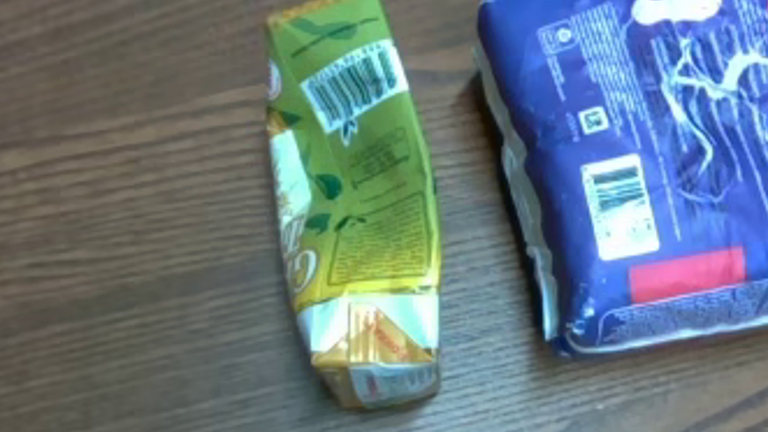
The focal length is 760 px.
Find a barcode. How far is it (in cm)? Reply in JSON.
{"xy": [363, 80], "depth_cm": 24.3}
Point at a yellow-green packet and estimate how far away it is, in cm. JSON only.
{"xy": [351, 163], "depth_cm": 25.0}
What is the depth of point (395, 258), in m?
0.230
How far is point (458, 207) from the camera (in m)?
0.297
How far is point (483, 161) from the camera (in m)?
0.304
